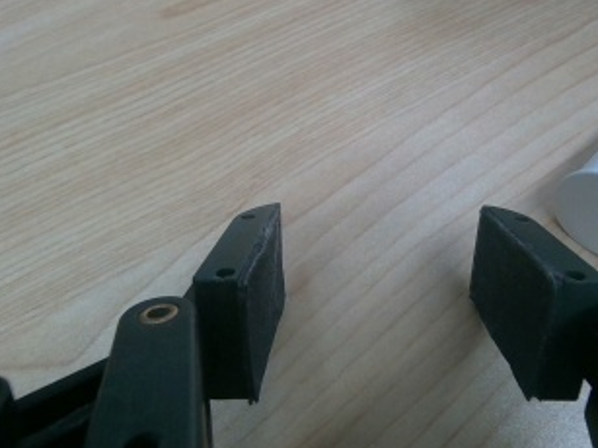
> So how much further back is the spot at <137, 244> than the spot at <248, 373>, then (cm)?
5.0
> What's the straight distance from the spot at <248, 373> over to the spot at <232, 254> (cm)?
2.1
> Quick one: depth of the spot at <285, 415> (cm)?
9.9
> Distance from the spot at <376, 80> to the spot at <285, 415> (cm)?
10.6
